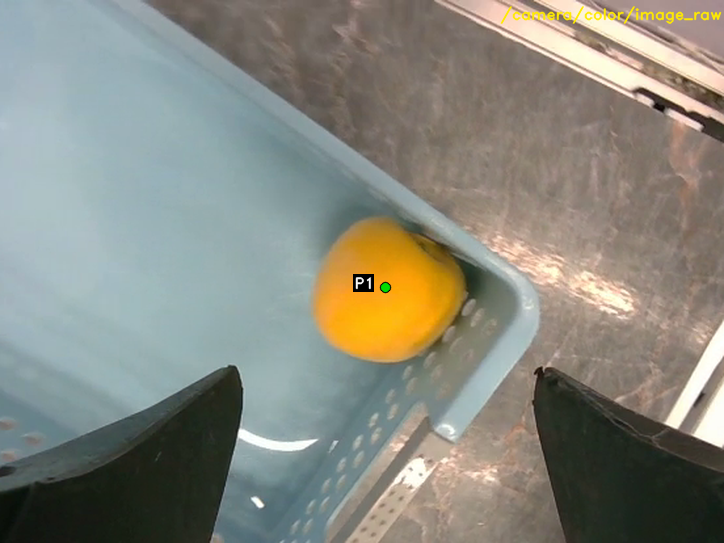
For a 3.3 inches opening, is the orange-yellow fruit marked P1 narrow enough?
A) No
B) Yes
B
